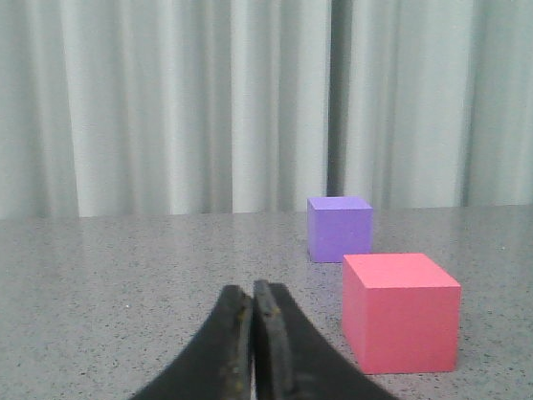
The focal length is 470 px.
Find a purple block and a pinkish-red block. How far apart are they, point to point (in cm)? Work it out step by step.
Purple block: at (339, 229), depth ≈ 49.5 cm
Pinkish-red block: at (401, 310), depth ≈ 29.5 cm
Gap across the image ≈ 4.2 cm
Depth gap = 49.5 − 29.5 = 20.0 cm
Distance = √(gap across the image² + depth gap²) = √(4.2² + 20.0²) = 20.4 cm
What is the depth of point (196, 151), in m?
0.71
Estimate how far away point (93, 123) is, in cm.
68.2
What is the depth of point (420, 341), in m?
0.30
